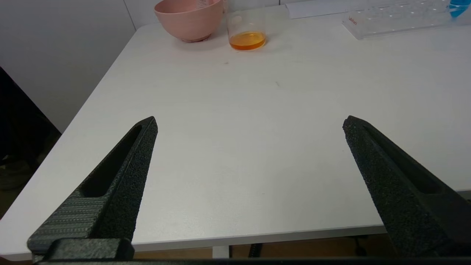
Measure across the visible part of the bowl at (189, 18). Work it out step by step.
Physical size ≈ 12.7 cm
Edge pixels: (159, 21), (221, 21)
Apparent size = 221 − 159 = 62 px
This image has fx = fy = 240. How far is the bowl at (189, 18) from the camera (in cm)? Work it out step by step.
Depth = focal length × physical size ÷ apparent size = 240 × 12.7 ÷ 62 = 49.2 cm
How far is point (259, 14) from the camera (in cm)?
47.7
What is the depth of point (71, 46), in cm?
67.3
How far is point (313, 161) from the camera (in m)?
0.256
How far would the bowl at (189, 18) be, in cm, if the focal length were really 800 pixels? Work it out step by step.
Depth = focal length × physical size ÷ apparent size = 800 × 12.7 ÷ 62 = 163.9 cm
